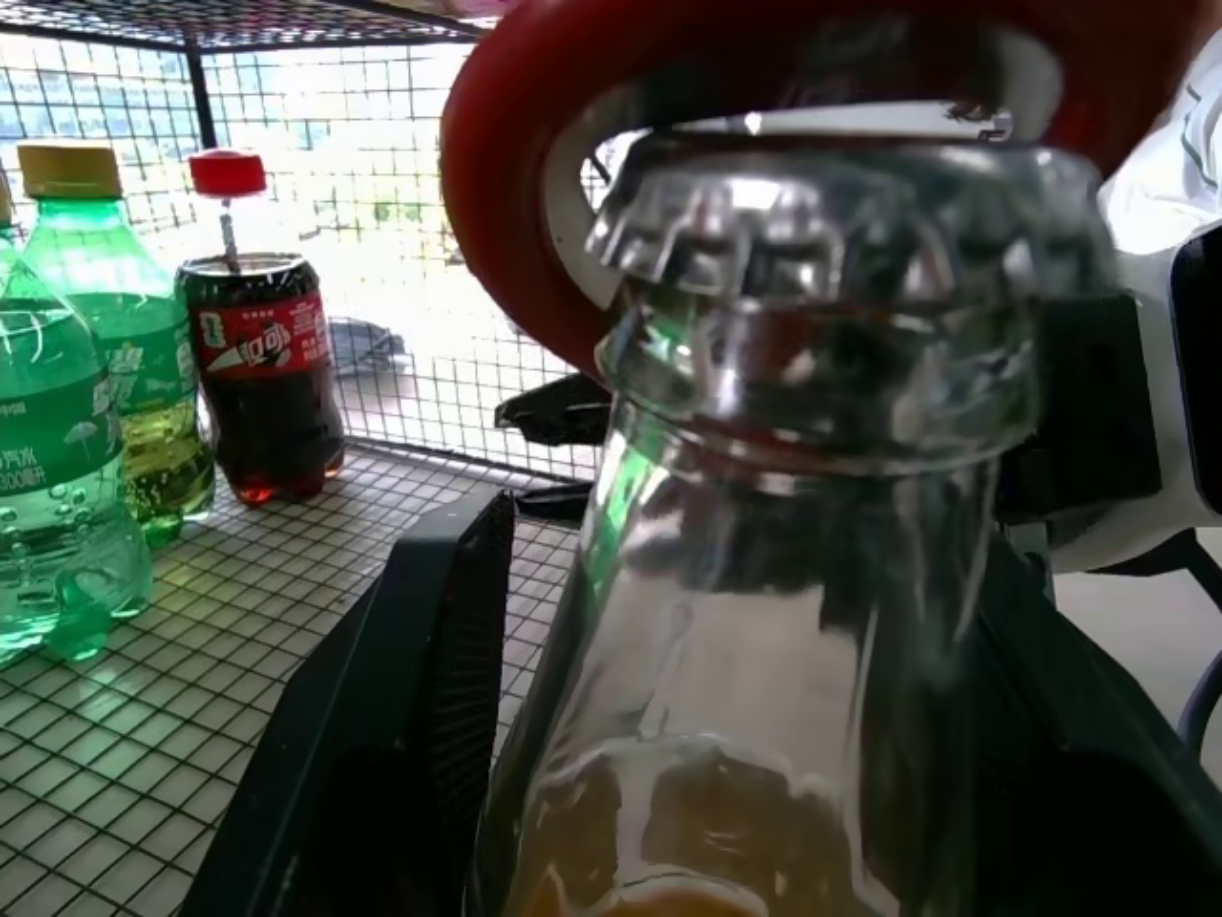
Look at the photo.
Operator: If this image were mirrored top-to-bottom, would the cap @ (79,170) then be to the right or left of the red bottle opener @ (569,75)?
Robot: left
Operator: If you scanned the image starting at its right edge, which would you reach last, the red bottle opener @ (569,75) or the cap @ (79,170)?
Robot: the cap
